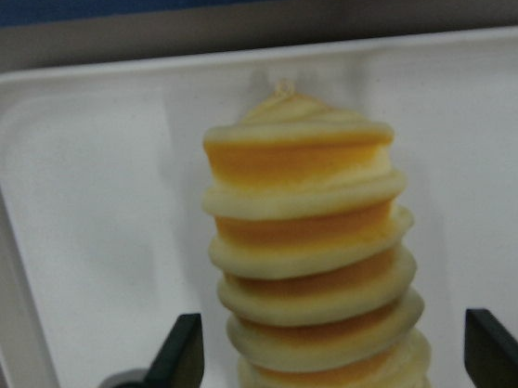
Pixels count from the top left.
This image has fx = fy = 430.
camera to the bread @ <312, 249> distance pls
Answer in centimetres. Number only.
11.8
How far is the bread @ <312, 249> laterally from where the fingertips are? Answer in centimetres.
0.8 left
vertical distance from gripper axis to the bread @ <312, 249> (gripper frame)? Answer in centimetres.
3.9 up
